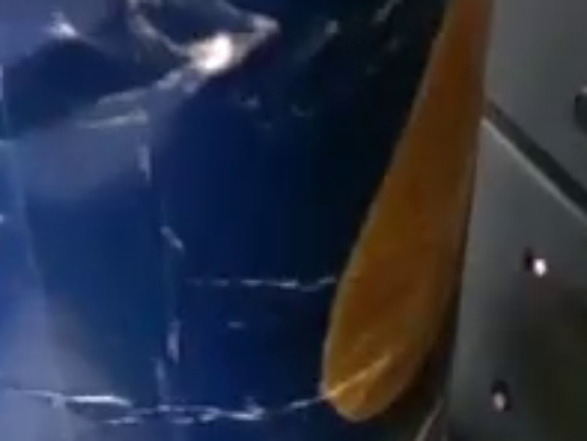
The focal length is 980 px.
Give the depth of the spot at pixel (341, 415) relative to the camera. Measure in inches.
It's about 3.2 inches away.
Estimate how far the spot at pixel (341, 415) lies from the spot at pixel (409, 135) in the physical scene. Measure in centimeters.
They're about 2.5 centimeters apart.
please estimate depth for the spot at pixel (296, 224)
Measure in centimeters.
Approximately 6.8 centimeters.
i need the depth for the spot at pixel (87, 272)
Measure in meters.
Around 0.066 meters.
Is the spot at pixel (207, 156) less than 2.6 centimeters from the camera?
No
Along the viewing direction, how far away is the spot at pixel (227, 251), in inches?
Its depth is about 2.6 inches.
